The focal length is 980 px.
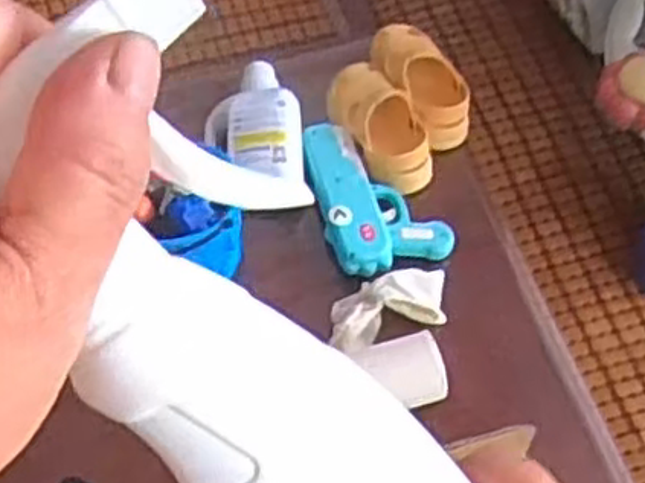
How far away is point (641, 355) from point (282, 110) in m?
0.465

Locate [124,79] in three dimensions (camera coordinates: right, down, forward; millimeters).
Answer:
(-38, -31, 190)

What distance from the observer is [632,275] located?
1.100m

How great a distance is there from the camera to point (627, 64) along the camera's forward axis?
109.7cm

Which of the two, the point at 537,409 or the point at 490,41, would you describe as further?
the point at 490,41

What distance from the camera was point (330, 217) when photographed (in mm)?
1021

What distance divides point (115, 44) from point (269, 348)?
8.2cm

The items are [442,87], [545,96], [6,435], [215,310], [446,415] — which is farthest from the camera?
[545,96]

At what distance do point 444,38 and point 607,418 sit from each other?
553mm

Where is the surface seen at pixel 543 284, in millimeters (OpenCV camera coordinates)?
(246, 48, 1091)

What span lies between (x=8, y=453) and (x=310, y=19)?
1181 mm

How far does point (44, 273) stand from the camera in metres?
0.177

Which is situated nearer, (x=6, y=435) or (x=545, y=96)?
(x=6, y=435)

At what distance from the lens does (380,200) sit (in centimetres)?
105.4

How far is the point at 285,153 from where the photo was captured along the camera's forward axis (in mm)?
1033

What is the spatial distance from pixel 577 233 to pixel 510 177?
0.104 metres

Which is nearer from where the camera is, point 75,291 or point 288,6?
point 75,291

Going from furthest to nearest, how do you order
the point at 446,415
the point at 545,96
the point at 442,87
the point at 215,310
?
the point at 545,96
the point at 442,87
the point at 446,415
the point at 215,310

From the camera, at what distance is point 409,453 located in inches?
10.00

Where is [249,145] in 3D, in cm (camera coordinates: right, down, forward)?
(-7.7, -10.0, 103.8)

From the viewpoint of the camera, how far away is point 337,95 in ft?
3.678

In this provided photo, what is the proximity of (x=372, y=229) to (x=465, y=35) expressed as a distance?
41.1 cm

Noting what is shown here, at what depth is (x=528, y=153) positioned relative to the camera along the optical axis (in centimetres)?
118.9
